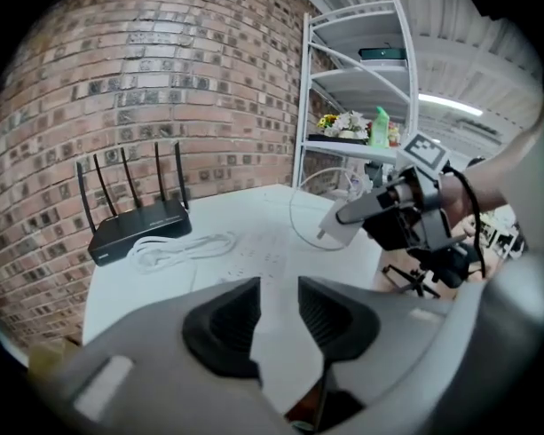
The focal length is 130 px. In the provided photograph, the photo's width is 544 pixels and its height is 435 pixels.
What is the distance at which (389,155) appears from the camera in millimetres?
411

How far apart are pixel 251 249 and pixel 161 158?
43.4cm

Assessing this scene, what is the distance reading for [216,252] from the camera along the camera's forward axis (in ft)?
0.790

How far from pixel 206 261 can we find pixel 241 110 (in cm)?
58.9

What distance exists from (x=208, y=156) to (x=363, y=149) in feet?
2.160

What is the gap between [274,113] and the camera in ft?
1.874

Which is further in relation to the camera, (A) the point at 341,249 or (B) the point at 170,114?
(B) the point at 170,114

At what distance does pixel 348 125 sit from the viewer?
55.3 cm

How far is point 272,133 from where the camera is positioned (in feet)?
2.012

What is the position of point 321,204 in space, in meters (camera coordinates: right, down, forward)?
(0.201, -0.051, 0.520)

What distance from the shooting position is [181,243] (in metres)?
0.216

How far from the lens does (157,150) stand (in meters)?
0.296

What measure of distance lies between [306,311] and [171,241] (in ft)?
0.790

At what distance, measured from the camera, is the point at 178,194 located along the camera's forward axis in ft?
1.454

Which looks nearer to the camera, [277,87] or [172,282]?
[172,282]

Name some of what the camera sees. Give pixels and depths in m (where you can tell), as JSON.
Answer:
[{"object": "coiled white cord", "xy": [178, 248]}, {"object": "charger", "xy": [338, 226], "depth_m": 0.182}]

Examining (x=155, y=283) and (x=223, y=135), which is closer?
(x=155, y=283)

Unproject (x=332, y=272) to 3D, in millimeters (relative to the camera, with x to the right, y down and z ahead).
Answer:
(109, 100, 223)
